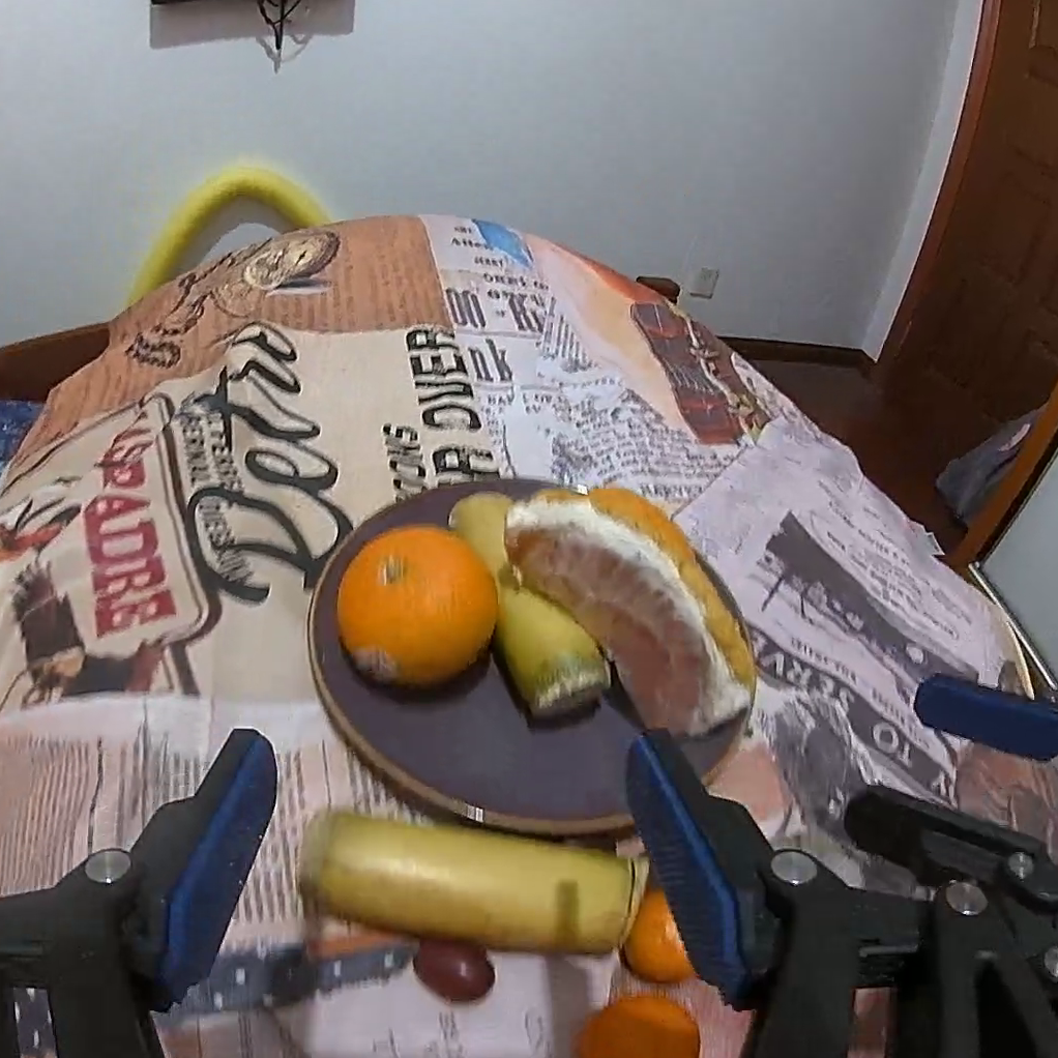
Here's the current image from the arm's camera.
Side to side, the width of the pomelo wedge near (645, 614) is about 5.2 centimetres.
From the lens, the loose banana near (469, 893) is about 17.5 centimetres away.
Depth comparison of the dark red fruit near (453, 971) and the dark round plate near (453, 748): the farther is the dark round plate.
